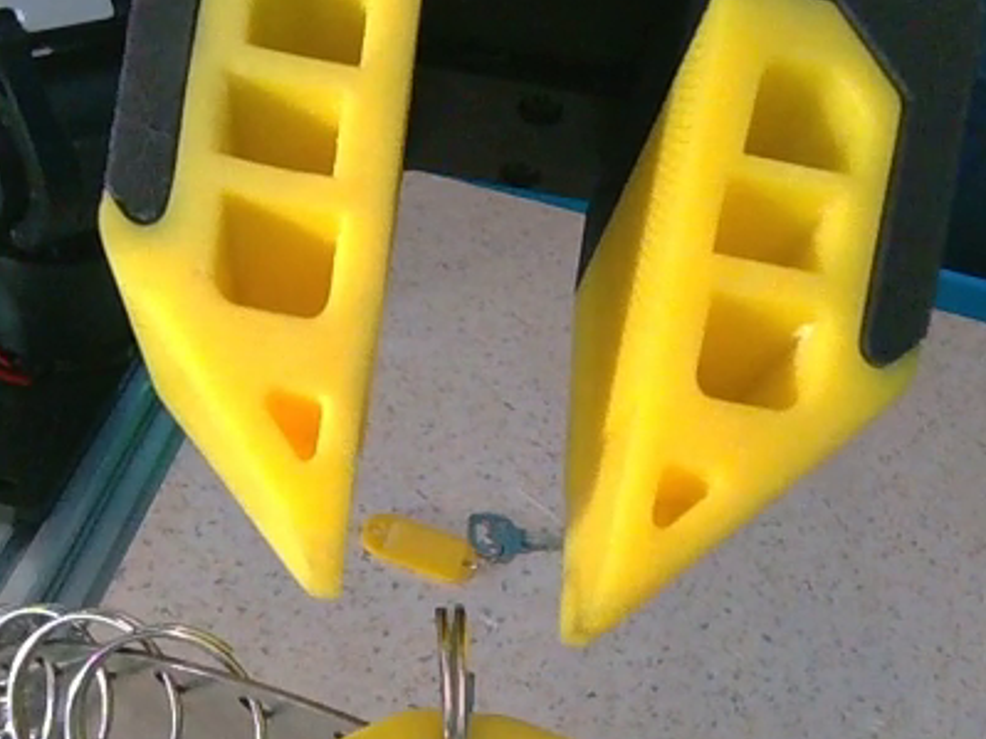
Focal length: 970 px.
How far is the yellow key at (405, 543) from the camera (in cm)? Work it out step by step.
Actual size ≈ 4.7 cm
Opposite edges: (364, 529), (474, 568)
Size in the image = √((474 − 364)² + (568 − 529)²) = 117 px
Depth = focal length × actual size ÷ size in the image = 970 × 4.7 ÷ 117 = 39.0 cm
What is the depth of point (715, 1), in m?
0.09
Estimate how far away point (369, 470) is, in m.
0.42
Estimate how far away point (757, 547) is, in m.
0.44
